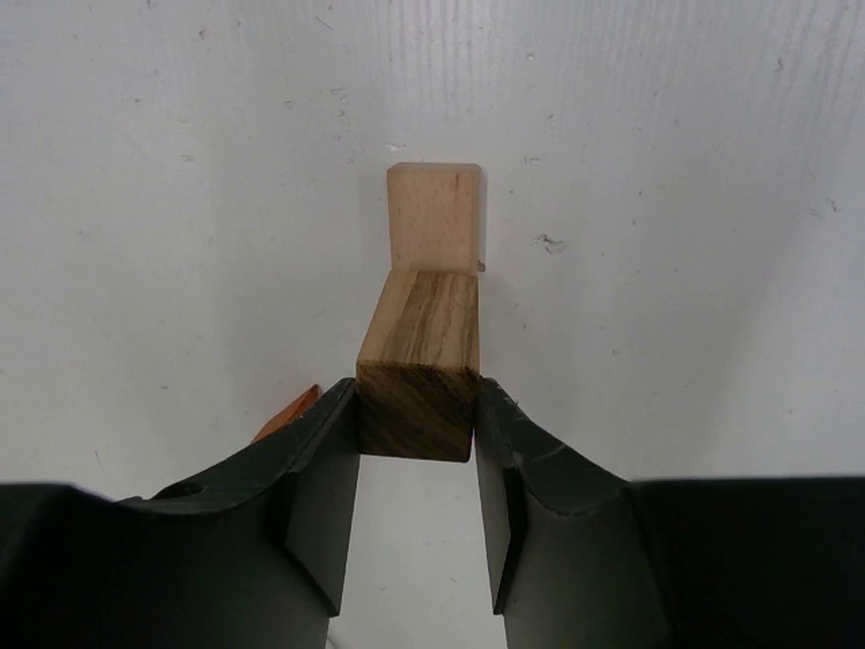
Is the width of the brown wooden block at (x=419, y=379) above 7.4 centimeters? (Y/N) Answer: N.
Work out how far the brown wooden block at (x=419, y=379) is from the camera's viewpoint. Reply in plain English. Answer: Seen from the camera, the brown wooden block at (x=419, y=379) lies at a depth of 13.2 centimeters.
